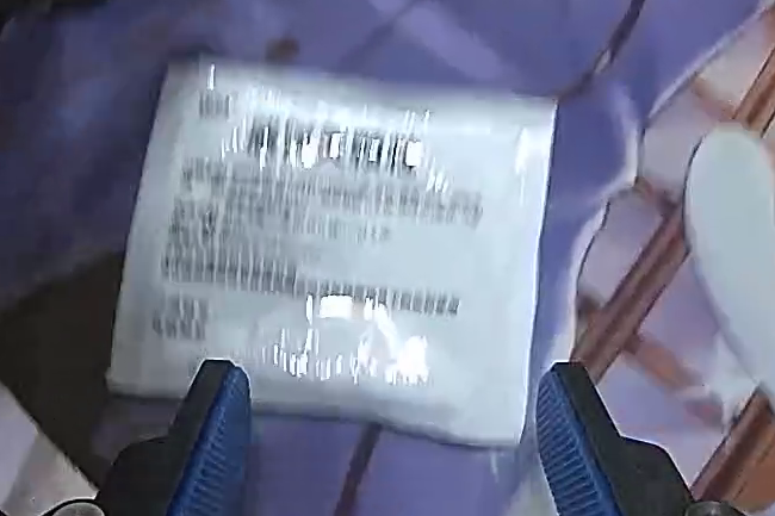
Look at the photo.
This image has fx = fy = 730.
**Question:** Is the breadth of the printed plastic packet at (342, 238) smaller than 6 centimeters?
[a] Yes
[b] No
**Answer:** [b]

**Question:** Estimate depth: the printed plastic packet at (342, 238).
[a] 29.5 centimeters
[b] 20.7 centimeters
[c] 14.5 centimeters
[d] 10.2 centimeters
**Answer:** [c]

